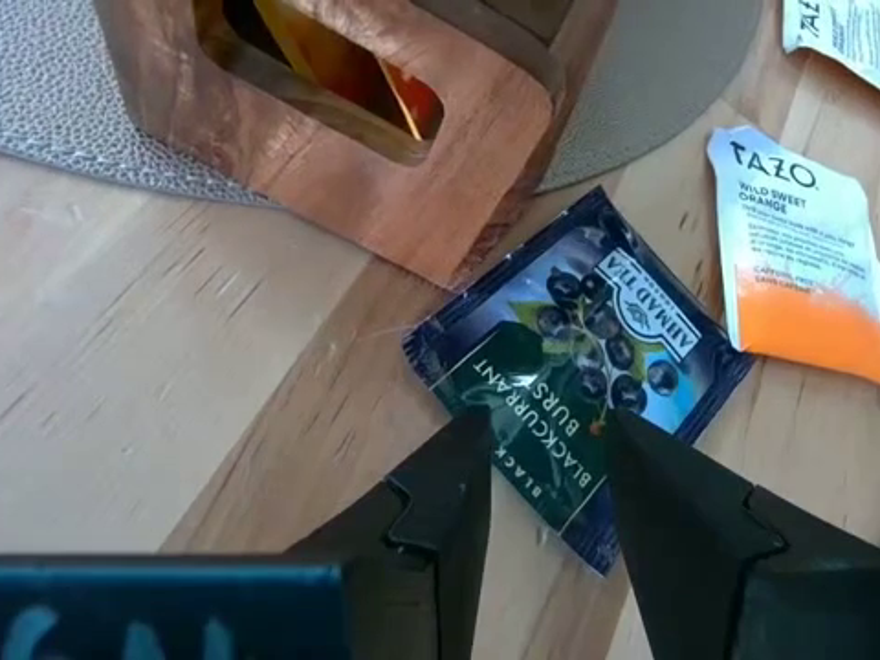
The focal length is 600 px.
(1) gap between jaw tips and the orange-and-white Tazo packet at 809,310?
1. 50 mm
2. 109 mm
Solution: 2
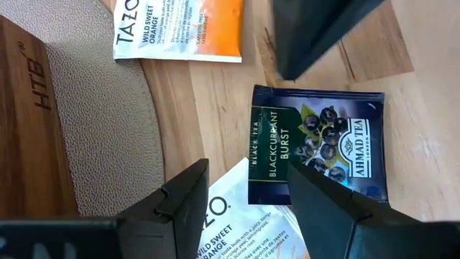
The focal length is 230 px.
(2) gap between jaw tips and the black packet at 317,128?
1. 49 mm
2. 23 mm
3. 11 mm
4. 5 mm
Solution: 1
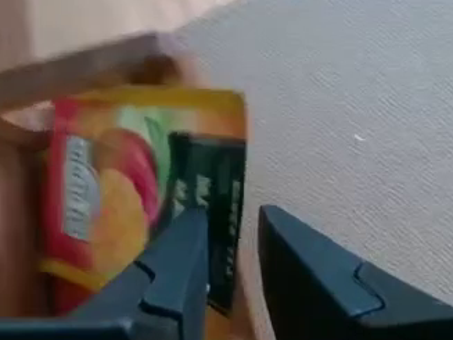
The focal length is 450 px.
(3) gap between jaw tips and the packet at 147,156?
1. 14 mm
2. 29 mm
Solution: 2
